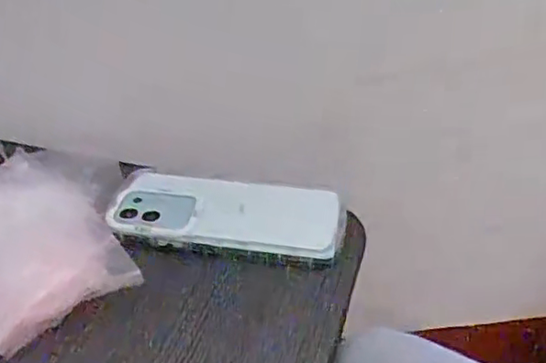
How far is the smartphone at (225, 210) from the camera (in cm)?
44.4
